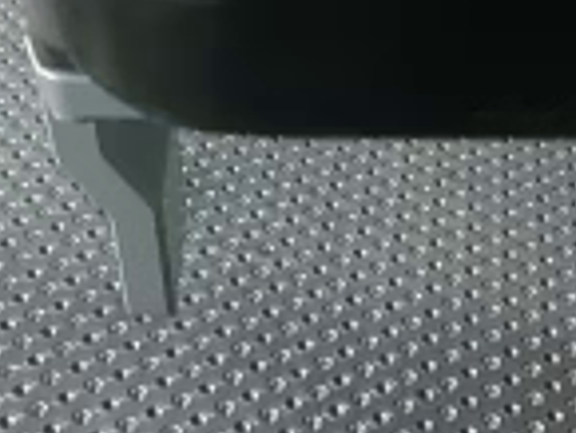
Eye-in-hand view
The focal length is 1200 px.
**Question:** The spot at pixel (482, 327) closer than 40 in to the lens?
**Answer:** Yes.

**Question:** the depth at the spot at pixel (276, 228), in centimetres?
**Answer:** It's 65.3 cm away.

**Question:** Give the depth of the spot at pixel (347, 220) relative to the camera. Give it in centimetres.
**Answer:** Somewhere near 66.6 cm.

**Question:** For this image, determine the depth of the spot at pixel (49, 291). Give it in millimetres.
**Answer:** I'd say 594 mm.

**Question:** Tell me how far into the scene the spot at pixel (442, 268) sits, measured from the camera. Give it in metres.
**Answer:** 0.639 m, roughly.

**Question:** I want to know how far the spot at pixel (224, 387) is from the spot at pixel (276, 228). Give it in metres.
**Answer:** Best guess: 0.127 m.

